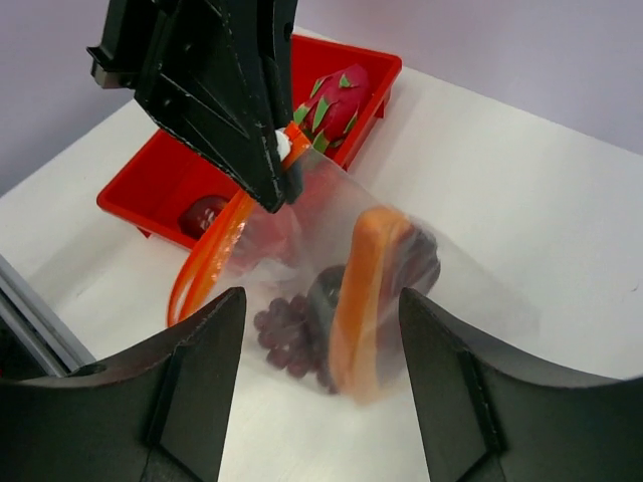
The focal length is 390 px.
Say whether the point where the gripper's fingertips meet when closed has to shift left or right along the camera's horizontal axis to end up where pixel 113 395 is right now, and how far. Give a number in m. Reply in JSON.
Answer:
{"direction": "left", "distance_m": 0.030}

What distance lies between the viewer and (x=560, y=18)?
509mm

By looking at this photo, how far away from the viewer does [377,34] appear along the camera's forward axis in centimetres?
71.0

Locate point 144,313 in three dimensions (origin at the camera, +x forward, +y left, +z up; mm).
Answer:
(532, 247, -93)

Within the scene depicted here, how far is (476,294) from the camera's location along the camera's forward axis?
49.4 centimetres

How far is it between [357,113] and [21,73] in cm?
55.3

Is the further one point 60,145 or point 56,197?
point 60,145

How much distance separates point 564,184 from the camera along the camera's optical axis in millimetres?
560

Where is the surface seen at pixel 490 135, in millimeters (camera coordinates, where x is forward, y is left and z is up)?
(620, -262, 175)

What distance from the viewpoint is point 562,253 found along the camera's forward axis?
1.668 feet

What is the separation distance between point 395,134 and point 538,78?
0.734 ft

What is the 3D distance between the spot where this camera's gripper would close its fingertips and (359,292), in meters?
0.085

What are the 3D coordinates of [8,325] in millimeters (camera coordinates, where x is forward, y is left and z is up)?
(538, 439, -112)

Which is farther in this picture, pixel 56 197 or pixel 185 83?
pixel 56 197

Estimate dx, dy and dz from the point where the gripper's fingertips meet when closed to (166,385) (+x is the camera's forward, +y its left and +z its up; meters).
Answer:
(-0.072, 0.030, -0.008)

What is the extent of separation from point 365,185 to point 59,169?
1.782ft

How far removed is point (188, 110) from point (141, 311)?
42.2 cm

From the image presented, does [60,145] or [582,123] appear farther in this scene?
[60,145]

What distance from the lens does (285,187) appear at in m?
0.194

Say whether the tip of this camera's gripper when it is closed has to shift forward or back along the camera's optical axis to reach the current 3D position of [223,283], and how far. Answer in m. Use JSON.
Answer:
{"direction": "forward", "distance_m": 0.064}

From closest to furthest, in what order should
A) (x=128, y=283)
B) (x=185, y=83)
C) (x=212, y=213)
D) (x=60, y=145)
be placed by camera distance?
1. (x=185, y=83)
2. (x=212, y=213)
3. (x=128, y=283)
4. (x=60, y=145)

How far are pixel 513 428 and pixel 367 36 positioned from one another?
0.790 metres

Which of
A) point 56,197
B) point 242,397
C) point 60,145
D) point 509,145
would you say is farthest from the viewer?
point 60,145

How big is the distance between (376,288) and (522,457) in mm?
167

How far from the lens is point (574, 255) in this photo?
0.506 m

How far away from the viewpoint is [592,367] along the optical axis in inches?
17.26

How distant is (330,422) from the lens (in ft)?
1.447
